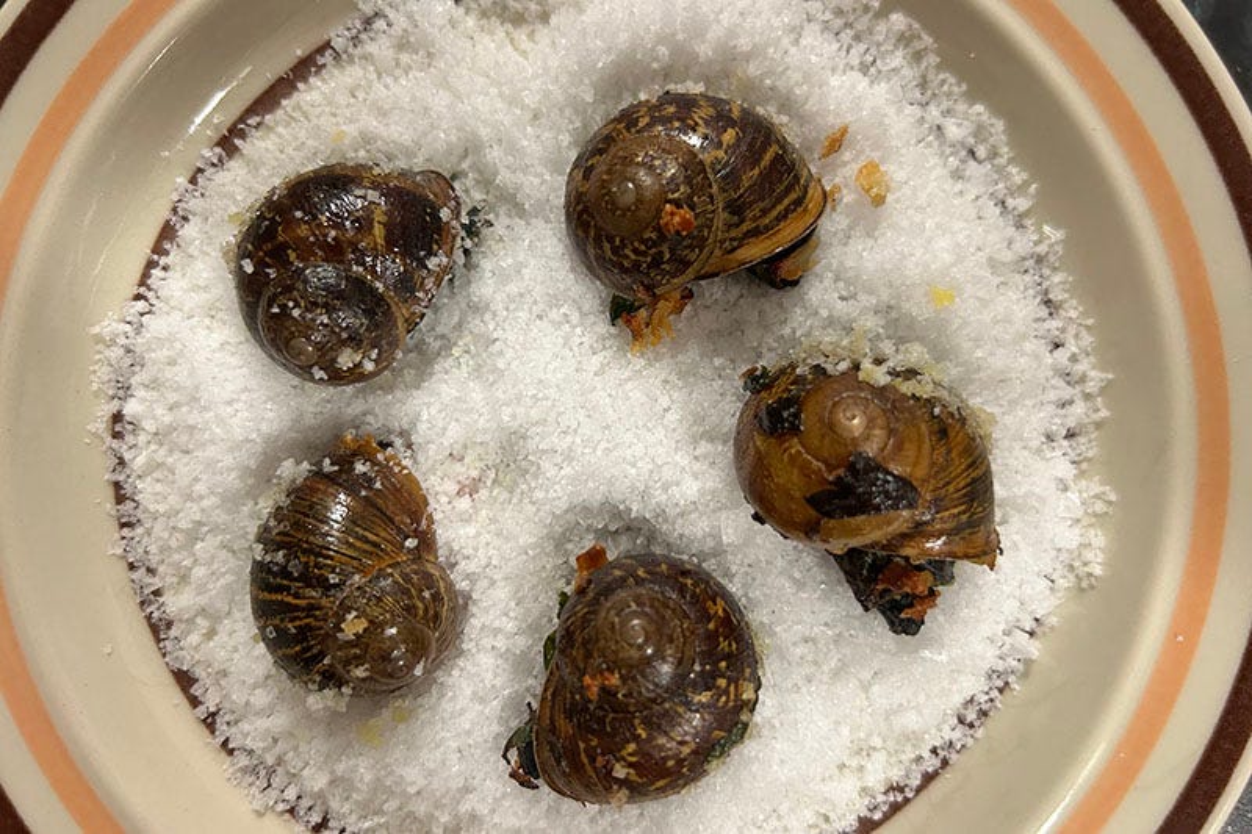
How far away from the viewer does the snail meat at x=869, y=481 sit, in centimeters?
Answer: 12.6 cm
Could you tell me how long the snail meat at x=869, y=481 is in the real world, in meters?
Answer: 0.035 m
